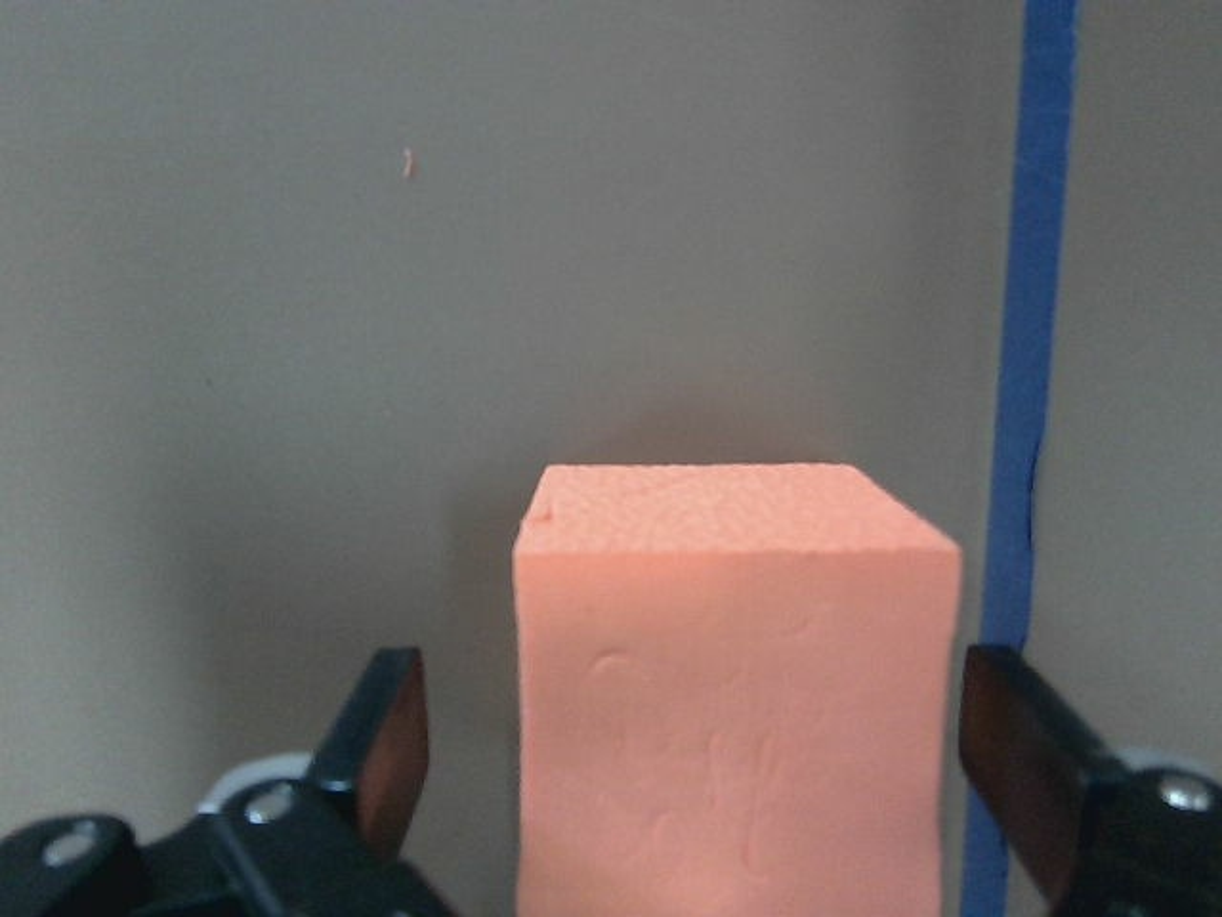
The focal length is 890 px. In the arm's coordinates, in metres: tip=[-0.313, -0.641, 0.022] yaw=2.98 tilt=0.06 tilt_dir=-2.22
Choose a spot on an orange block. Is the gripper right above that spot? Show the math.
Orange block: pixel (736, 629)
Spot straight below the gripper: (690, 672)
Offset right in the picture ≈ 0.004 m
Offset up in the picture ≈ 0.021 m
Picture right, in the arm's axes = (cos(yaw), sin(yaw)) = (cos(2.98), sin(2.98)) = (-0.987, 0.161)
Picture up, in the arm's axes = (-sin(yaw), cos(yaw)) = (-0.161, -0.987)
Move = offset right × picture right + offset up × picture up = 0.004 × (-0.987, 0.161) + 0.021 × (-0.161, -0.987) = (-0.007, -0.020) m
Target = tip + move = (-0.313, -0.641) + (-0.007, -0.020) = (-0.320, -0.661) m
Length of the move = √((-0.007)² + (-0.020)²) = 0.021 m
Lined up (within 0.02 m)? 0.021 ≥ 0.02, so no
